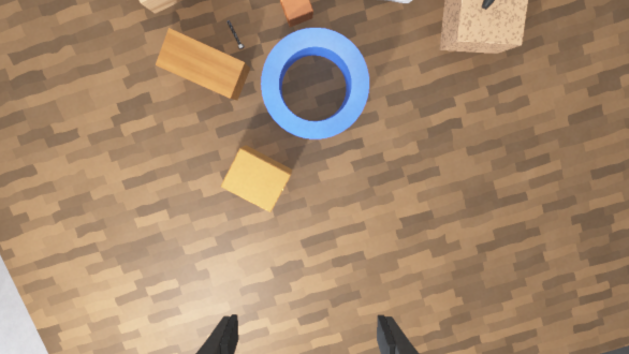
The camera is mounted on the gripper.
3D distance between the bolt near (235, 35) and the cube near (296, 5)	7.8 cm
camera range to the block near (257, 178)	38.3 cm
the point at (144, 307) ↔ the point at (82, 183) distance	17.5 cm
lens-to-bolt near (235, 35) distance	39.3 cm
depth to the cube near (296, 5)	36.7 cm
